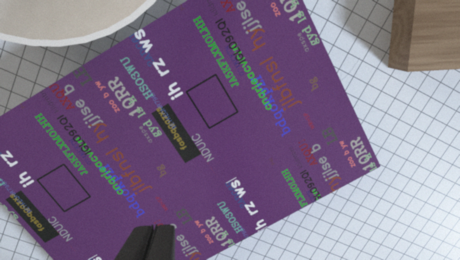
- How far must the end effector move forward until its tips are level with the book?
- 7.4 cm
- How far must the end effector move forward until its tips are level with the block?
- 7.0 cm
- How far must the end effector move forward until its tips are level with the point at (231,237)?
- 7.6 cm
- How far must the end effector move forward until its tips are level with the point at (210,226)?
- 7.6 cm
